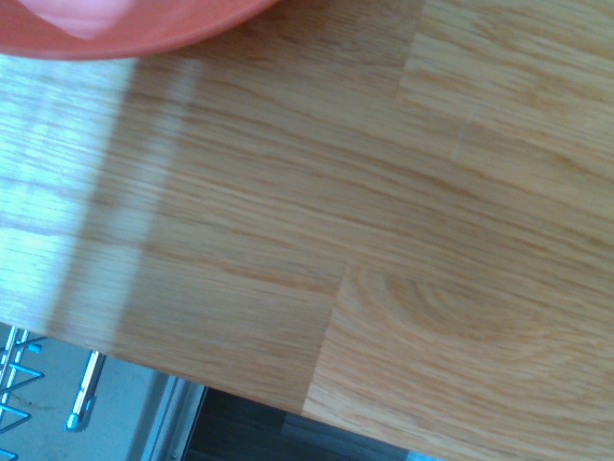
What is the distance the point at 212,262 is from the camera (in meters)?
0.206

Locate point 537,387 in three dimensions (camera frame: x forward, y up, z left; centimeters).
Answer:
(20.1, -4.8, -7.0)

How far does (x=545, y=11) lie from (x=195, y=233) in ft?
0.424

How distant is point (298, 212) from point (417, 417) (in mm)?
73

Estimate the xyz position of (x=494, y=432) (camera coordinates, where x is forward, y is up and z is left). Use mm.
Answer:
(201, -62, -57)

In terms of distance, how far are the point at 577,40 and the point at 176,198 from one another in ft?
0.440

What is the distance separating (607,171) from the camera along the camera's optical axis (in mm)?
201

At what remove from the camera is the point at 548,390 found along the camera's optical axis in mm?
201

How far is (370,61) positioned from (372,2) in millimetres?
19

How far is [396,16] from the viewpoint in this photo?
0.204 m

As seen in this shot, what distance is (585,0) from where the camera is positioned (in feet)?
0.661

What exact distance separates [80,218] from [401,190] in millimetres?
102

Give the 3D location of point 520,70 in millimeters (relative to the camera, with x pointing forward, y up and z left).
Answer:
(202, 50, -66)

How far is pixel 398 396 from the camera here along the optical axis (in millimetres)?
203

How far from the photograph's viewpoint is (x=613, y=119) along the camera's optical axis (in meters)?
0.201

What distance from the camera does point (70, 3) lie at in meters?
0.199

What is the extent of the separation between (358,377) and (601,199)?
9.3 cm

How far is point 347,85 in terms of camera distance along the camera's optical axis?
20.4 centimetres
